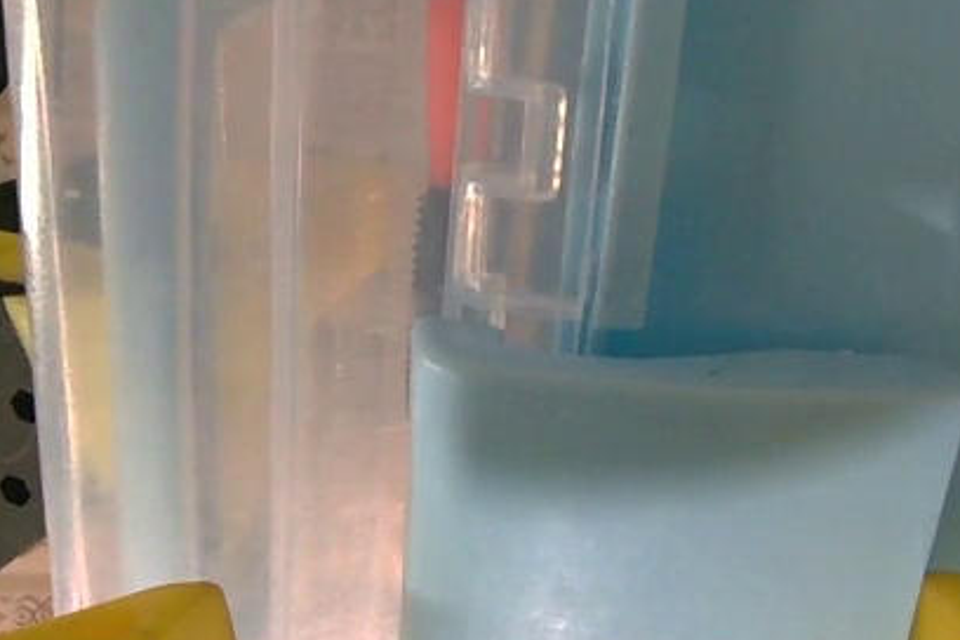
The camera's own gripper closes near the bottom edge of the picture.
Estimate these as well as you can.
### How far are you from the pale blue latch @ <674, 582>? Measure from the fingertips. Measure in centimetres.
Around 1.7 cm to the pale blue latch @ <674, 582>.

